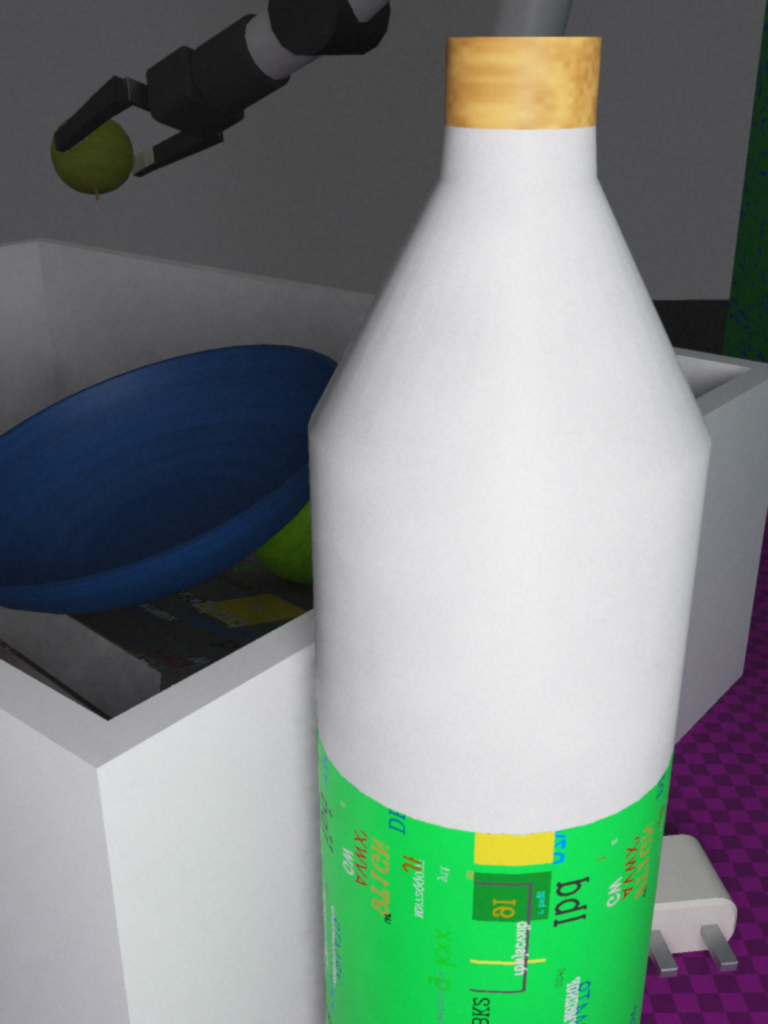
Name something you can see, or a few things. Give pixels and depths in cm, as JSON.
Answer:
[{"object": "bowl", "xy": [156, 477], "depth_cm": 50.7}]

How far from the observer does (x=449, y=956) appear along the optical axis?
0.25 m

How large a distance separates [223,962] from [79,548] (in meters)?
0.23

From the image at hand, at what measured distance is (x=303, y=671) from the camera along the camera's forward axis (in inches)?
11.02

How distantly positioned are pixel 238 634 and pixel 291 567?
2.39 inches

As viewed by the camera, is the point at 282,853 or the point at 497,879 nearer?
the point at 497,879

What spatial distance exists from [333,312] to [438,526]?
0.48 meters

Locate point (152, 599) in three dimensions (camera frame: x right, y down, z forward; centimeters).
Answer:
(-8.4, 3.2, 39.6)

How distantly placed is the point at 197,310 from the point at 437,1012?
579 millimetres

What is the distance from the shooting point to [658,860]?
268 millimetres

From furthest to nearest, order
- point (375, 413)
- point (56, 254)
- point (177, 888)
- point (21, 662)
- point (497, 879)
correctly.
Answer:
point (56, 254), point (21, 662), point (177, 888), point (497, 879), point (375, 413)

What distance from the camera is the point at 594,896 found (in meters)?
0.24

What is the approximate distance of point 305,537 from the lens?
0.47 meters

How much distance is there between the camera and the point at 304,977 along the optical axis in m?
0.32

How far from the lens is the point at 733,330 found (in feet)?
3.46

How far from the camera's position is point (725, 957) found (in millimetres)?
384

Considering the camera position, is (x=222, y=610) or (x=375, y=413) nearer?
(x=375, y=413)

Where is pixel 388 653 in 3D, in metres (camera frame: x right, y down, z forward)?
(0.001, 0.029, 0.224)
